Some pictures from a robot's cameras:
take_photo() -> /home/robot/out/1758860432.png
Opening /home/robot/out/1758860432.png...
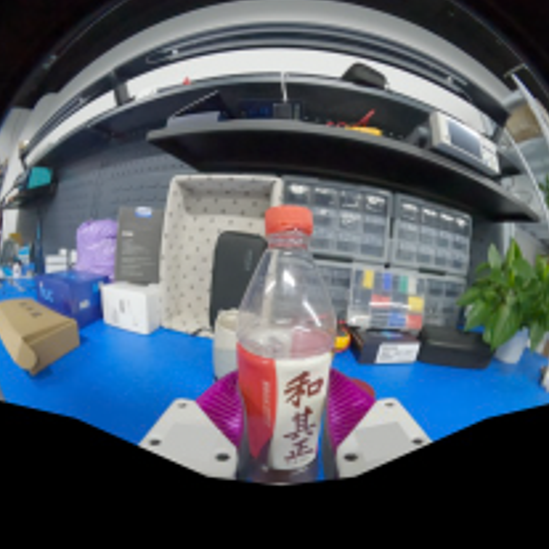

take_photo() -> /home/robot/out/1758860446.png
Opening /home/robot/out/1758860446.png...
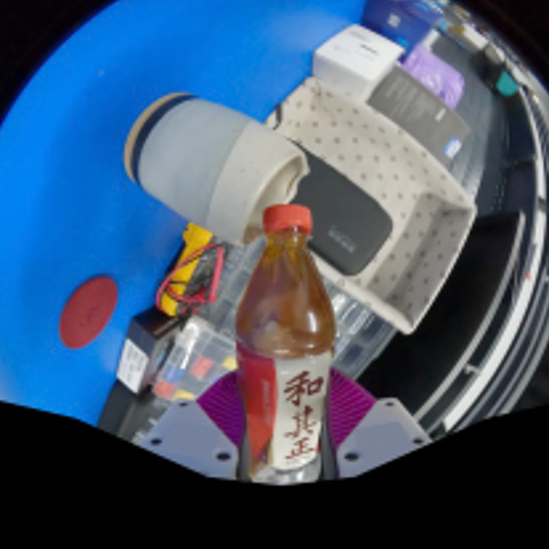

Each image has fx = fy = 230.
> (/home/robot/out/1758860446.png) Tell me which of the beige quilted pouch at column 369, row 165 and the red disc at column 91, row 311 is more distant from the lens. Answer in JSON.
{"answer": "beige quilted pouch"}
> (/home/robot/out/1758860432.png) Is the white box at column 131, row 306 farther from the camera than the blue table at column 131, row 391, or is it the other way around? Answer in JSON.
{"answer": "white box"}
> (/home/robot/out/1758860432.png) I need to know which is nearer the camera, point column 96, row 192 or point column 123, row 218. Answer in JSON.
{"answer": "point column 123, row 218"}
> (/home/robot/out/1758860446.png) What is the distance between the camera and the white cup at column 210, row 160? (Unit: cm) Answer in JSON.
{"answer_cm": 10.2}
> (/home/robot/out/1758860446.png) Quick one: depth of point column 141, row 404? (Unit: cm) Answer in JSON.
{"answer_cm": 30.2}
